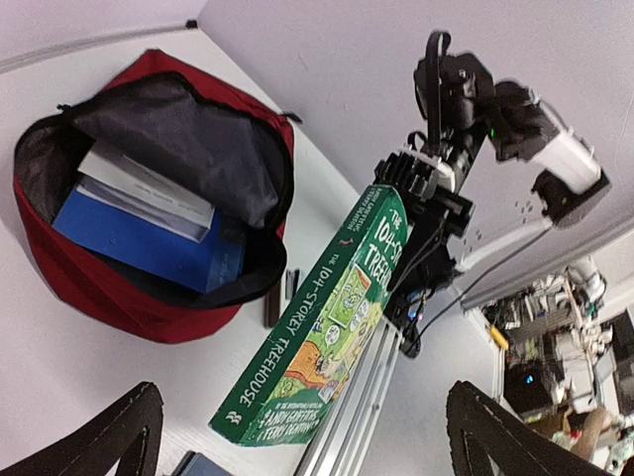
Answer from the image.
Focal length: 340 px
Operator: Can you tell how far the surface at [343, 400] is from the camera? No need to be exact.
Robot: ~46 centimetres
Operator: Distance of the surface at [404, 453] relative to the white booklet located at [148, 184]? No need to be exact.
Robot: ~58 centimetres
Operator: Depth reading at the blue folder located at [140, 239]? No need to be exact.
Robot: ~36 centimetres
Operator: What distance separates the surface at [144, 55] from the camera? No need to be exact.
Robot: ~39 centimetres
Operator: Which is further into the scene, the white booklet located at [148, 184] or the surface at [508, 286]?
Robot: the surface at [508, 286]
